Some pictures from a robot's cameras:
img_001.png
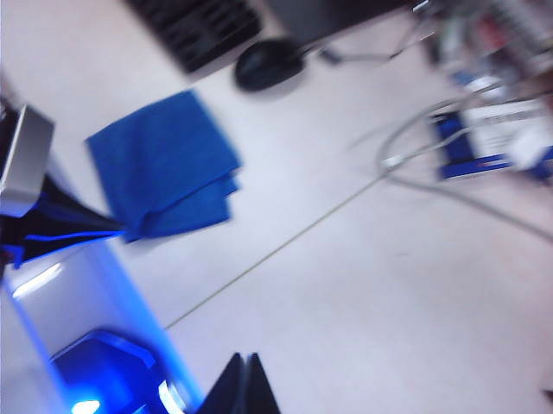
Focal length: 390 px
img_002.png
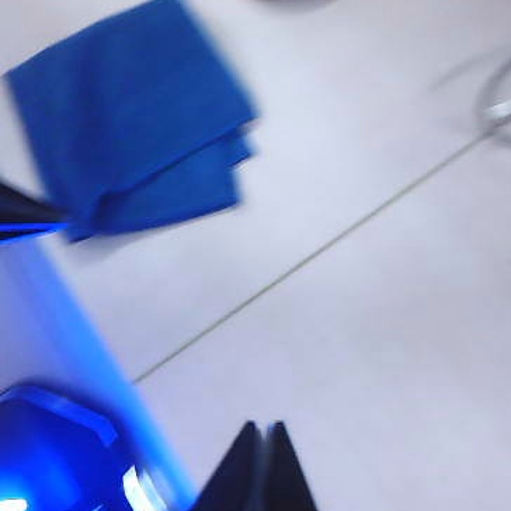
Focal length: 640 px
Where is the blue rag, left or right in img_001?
left
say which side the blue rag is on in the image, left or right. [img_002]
left
